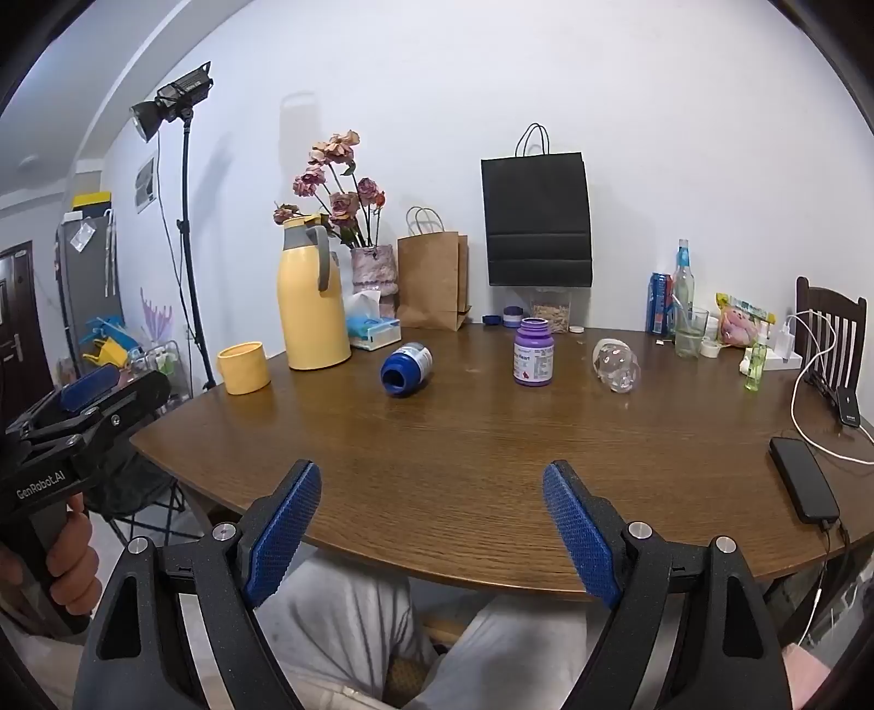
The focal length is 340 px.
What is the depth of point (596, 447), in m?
0.341
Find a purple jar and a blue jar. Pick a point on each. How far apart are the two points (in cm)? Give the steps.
Purple jar: at (532, 346), depth ≈ 48.6 cm
Blue jar: at (405, 371), depth ≈ 48.6 cm
Gap in the image plane ≈ 19.3 cm
Depth gap = 48.6 - 48.6 = 0.0 cm
Total distance = √(gap in the image plane² + depth gap²) = √(19.3² + 0.0²) = 19.3 cm
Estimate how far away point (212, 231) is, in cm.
118.8
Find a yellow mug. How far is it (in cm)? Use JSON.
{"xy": [241, 363], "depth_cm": 53.2}
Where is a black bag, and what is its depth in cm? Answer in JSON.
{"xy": [535, 198], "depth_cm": 66.9}
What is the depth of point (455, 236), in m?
0.822
